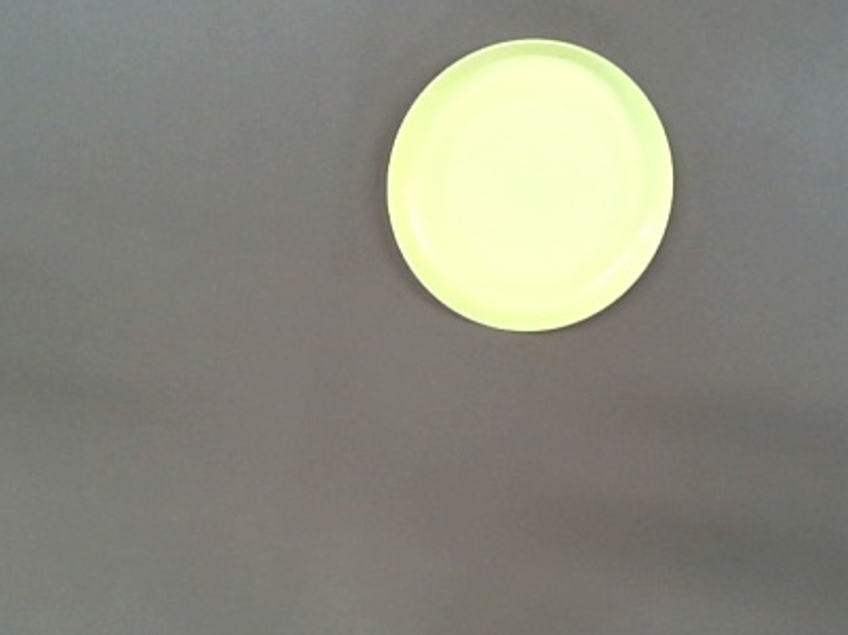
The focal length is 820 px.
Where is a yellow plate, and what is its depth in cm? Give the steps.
Location: (528, 190)
Endpoints: (530, 41), (530, 330)
Span in the image = 330 - 41 = 289 px
Physical span ≈ 18.5 cm
Distance from the camera = focal length × physical span / span in the image = 820 × 18.5 / 289 = 52.5 cm
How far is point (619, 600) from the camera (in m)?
0.634
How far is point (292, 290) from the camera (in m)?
0.576
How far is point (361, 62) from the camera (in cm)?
52.7
